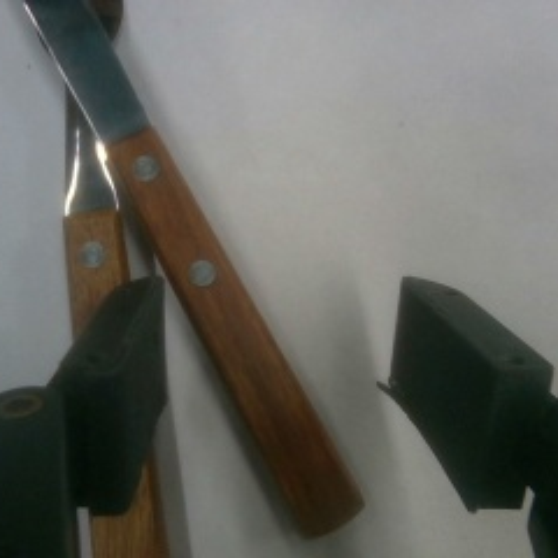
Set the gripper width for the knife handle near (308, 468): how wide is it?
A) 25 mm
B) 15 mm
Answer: B) 15 mm
